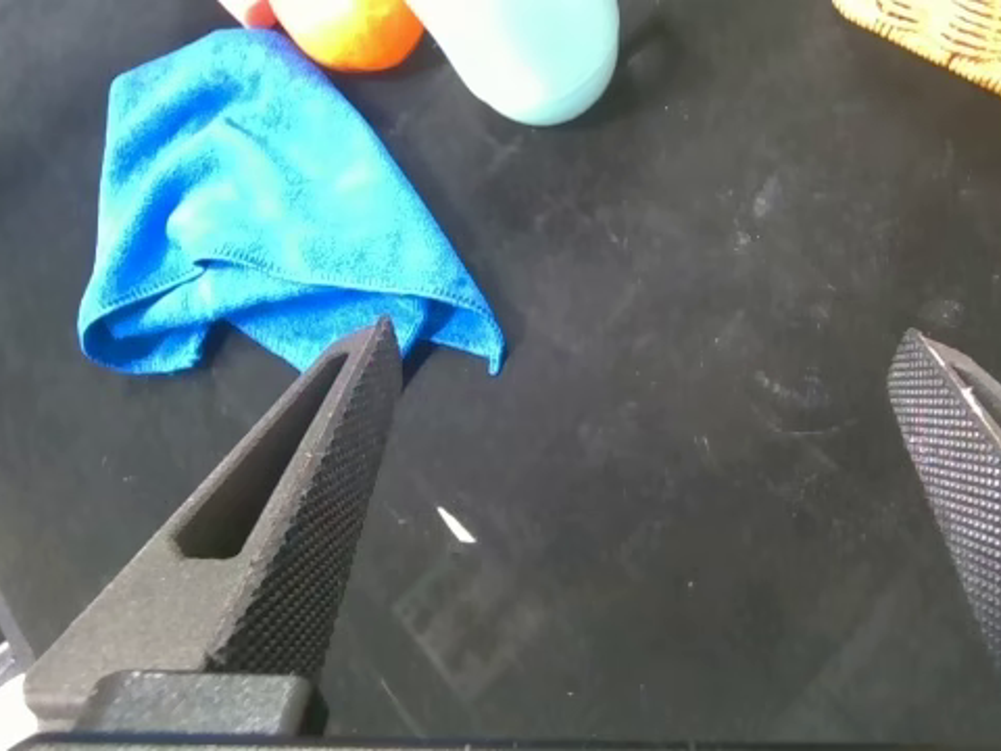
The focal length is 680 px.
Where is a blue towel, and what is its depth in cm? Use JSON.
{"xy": [272, 236], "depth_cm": 29.2}
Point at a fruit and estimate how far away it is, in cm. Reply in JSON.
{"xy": [355, 34], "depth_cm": 30.8}
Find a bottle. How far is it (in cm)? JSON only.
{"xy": [530, 49], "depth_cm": 25.5}
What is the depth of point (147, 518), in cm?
31.6
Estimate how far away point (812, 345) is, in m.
0.255
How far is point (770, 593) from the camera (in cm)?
23.8
